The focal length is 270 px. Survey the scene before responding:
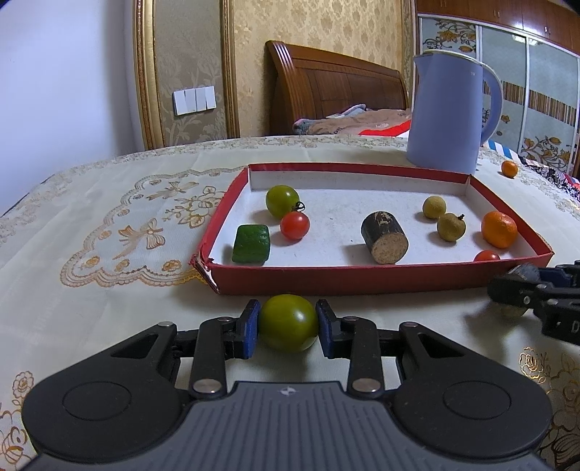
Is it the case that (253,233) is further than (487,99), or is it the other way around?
(487,99)

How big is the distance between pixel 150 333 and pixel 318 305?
0.085 metres

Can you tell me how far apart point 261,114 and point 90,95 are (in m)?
0.767

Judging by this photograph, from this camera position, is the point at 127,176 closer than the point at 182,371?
No

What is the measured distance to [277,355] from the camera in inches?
5.97

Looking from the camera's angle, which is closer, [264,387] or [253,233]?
[264,387]

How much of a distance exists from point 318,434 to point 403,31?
10.275 feet

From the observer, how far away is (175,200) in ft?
1.095

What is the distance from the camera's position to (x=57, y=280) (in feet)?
0.652

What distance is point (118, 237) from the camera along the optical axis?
0.263 meters

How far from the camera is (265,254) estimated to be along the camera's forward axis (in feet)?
0.703

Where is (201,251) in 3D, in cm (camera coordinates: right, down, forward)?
(-6.1, 0.7, 18.8)

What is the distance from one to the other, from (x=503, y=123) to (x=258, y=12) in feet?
10.407

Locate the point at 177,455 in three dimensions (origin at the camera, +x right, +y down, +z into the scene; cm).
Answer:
(-2.1, 4.1, 3.6)

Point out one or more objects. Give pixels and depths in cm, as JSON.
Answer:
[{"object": "green cucumber chunk", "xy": [251, 244], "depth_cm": 21.0}, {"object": "green tomato", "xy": [289, 321], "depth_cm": 13.0}, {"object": "small orange", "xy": [509, 169], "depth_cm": 44.4}, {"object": "red cherry tomato", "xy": [294, 225], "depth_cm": 23.8}, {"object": "blue kettle", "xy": [451, 112], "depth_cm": 37.3}, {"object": "embroidered tablecloth", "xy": [109, 225], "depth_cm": 28.7}]

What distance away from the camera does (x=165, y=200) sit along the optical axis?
0.337 metres

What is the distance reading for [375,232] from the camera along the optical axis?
0.693ft

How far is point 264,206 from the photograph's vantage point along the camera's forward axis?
1.006 ft
